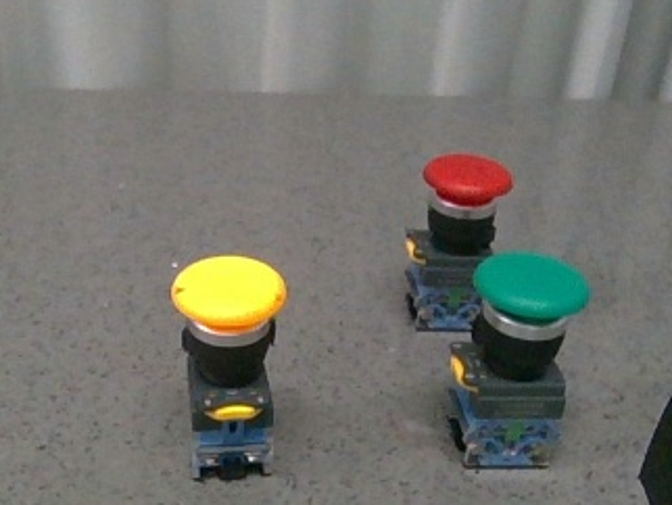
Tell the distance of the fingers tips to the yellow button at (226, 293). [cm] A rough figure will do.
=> 17
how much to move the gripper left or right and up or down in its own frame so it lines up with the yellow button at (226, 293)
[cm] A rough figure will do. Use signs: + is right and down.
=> (-1, 8)
